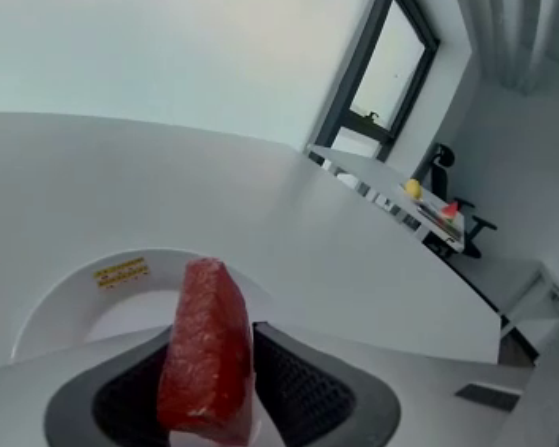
(1) Find the depth of the small yellow label at (124, 271).
A. 9 cm B. 13 cm
Solution: B.
(2) Find the depth of point (11, 257).
A. 6 cm B. 18 cm C. 10 cm
Solution: C.
(3) Find the depth of point (436, 138).
A. 118 cm B. 256 cm C. 174 cm
Solution: C.
